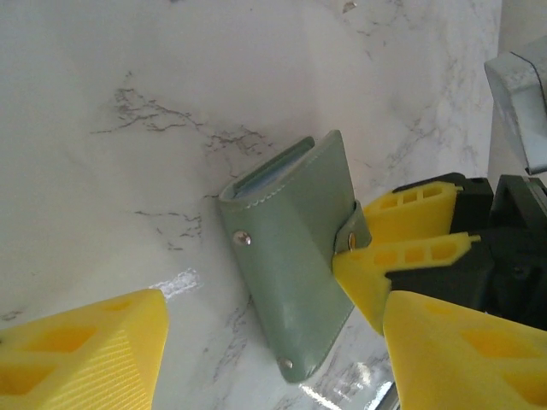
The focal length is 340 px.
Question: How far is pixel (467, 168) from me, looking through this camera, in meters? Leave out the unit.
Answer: 0.427

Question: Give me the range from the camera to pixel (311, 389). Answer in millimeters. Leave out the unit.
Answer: 207

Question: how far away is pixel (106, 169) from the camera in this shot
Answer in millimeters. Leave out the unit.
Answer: 103

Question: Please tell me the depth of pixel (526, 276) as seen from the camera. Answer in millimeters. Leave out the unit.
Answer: 116

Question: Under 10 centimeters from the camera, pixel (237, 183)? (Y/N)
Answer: N

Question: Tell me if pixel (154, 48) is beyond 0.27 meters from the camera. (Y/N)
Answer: N

